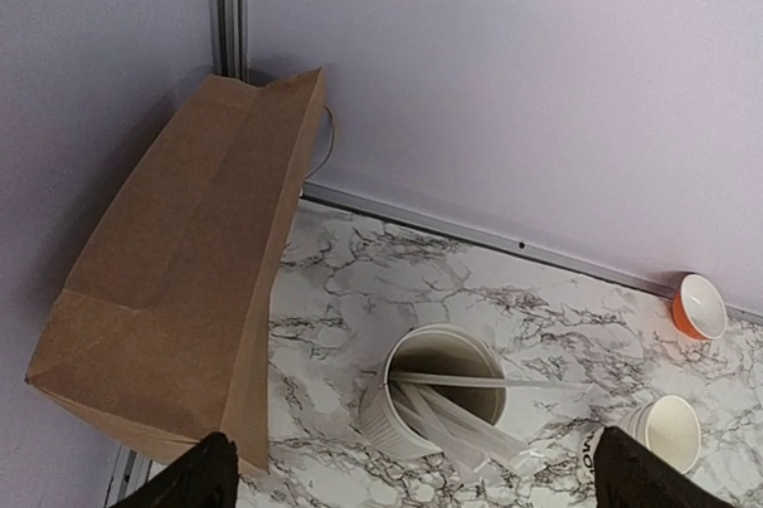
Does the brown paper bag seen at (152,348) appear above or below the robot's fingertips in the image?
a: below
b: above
b
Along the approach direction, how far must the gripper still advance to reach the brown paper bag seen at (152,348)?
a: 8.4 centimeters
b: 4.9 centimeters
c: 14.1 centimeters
a
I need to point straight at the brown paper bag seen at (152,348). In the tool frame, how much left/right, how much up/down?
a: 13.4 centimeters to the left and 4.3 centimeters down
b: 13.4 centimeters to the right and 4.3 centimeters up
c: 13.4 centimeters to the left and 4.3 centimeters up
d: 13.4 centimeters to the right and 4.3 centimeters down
a
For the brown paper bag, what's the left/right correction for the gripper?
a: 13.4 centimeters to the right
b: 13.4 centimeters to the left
b
